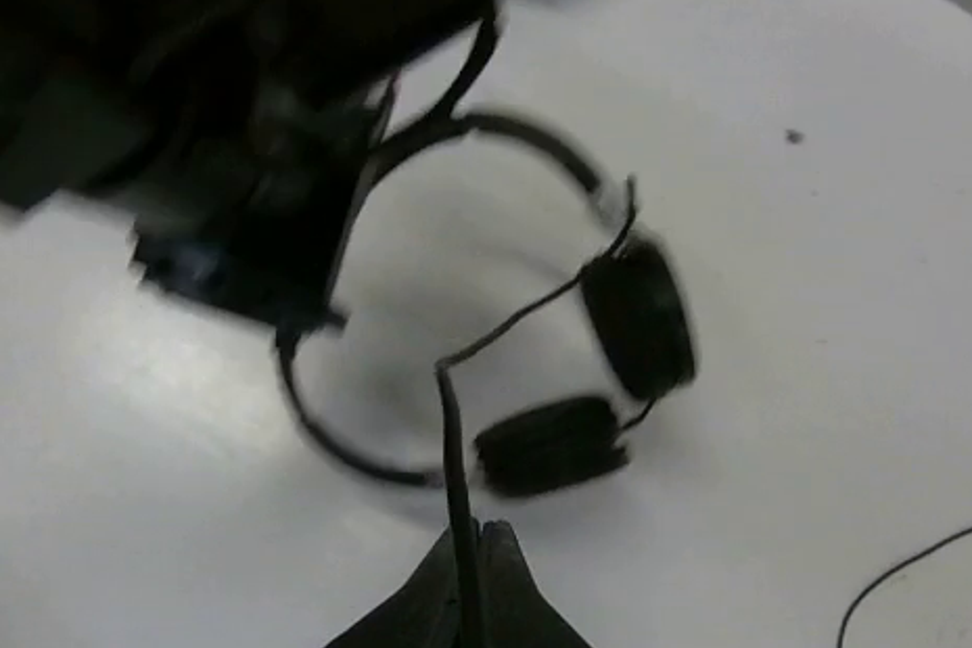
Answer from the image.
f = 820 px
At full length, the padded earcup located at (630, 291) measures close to 6.4 cm.
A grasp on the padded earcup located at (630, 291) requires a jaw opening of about 3.9 cm.
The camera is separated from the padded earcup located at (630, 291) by 34.4 cm.
